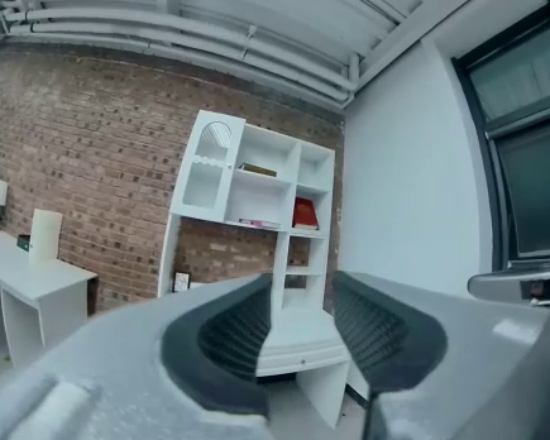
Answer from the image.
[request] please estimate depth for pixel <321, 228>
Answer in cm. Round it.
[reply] About 135 cm.
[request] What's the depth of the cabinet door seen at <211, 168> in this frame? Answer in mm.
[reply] Estimated at 1083 mm.
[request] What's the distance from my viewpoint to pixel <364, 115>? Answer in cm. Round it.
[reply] The depth is 145 cm.
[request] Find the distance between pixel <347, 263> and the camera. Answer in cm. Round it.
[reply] Close to 155 cm.
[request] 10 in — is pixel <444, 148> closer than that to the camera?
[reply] no
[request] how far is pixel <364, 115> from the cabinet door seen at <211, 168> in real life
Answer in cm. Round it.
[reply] That's roughly 141 cm.
